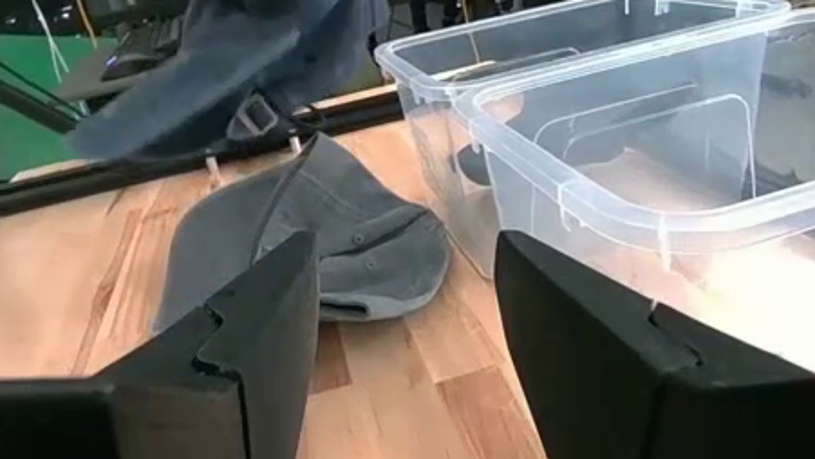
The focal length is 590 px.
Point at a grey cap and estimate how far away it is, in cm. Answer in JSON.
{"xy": [380, 235], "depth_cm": 47.2}
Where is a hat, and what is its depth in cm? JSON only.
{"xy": [288, 6], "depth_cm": 28.5}
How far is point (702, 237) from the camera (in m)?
0.160
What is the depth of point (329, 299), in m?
0.365
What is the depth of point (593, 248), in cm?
21.3
